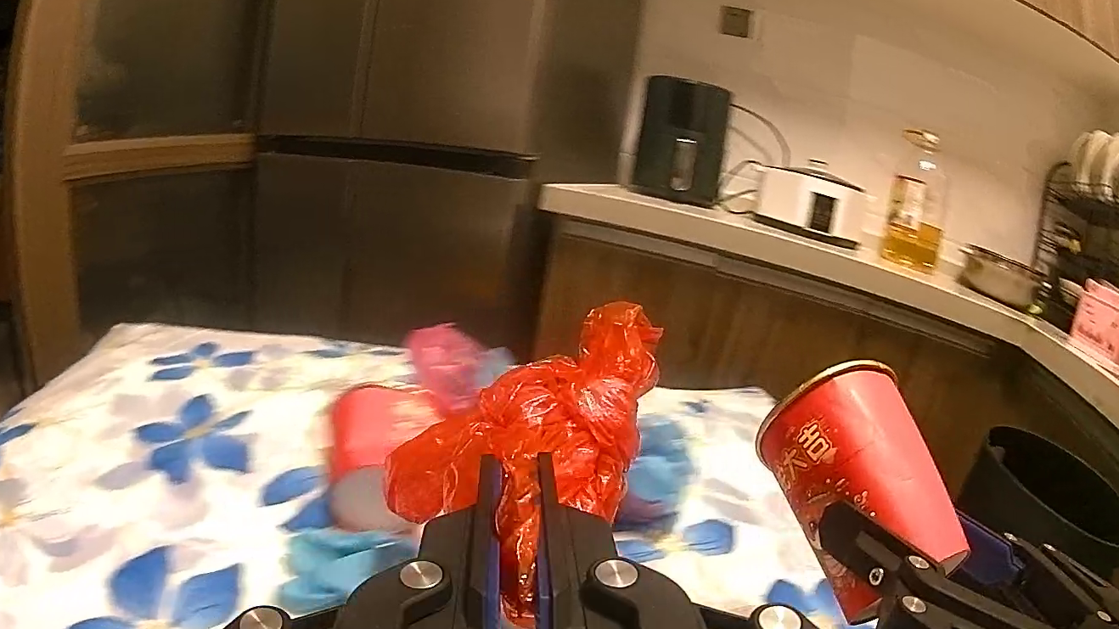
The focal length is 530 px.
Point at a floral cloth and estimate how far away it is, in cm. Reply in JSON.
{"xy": [149, 497], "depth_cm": 24.7}
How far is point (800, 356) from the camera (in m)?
0.851
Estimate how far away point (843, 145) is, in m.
1.132
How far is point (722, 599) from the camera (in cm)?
25.7
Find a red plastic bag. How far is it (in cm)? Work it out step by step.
Position in the image: (570, 408)
Endpoints: (491, 385), (619, 503)
Apparent size = sqrt((619 - 491)**2 + (503 - 385)**2) = 174 px
Actual size ~ 5.6 cm
Distance = focal length * actual size / apparent size = 530 * 5.6 / 174 = 17.1 cm
